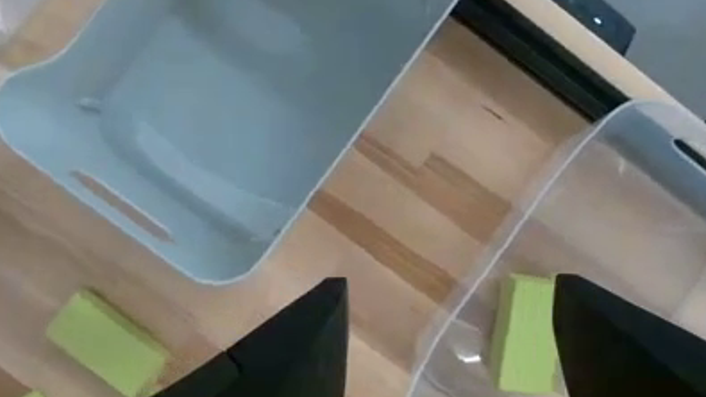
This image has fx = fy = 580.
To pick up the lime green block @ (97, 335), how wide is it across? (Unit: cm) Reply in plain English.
The lime green block @ (97, 335) measures 3.4 centimeters across.
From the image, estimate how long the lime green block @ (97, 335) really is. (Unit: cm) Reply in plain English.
The real-world length of the lime green block @ (97, 335) comes to approximately 6.4 centimeters.
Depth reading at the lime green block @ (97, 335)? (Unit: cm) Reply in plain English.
The camera sees the lime green block @ (97, 335) at a depth of 32.6 centimeters.
